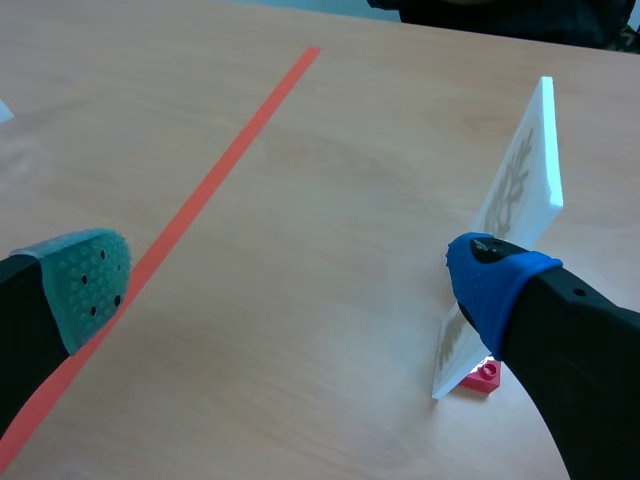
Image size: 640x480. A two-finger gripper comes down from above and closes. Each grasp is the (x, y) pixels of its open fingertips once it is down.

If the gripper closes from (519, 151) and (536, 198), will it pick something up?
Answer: No

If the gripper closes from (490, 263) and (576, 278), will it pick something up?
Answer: No

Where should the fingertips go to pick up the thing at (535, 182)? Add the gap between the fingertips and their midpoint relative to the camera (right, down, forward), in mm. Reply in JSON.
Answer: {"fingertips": [[483, 161], [573, 181]], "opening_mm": 48, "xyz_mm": [112, -37, 216]}

